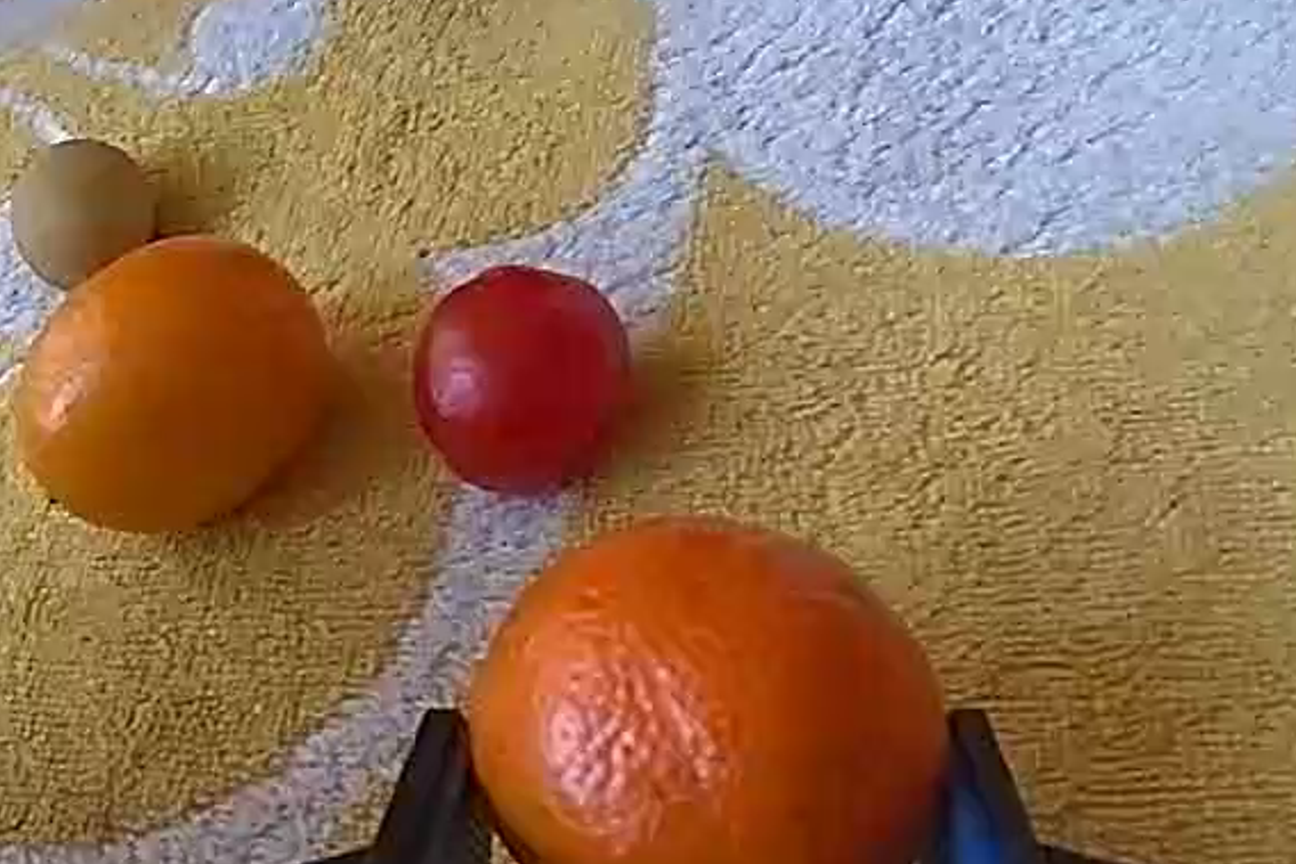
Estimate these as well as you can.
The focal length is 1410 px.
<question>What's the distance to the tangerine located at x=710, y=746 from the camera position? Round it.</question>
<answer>10 centimeters.</answer>
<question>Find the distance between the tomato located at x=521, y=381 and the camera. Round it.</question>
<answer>17 centimeters.</answer>
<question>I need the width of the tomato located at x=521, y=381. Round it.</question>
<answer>3 centimeters.</answer>
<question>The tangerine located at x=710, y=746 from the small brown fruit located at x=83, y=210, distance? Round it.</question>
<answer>17 centimeters.</answer>
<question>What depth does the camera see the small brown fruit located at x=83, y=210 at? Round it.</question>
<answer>22 centimeters.</answer>
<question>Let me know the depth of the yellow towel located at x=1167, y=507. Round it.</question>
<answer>16 centimeters.</answer>
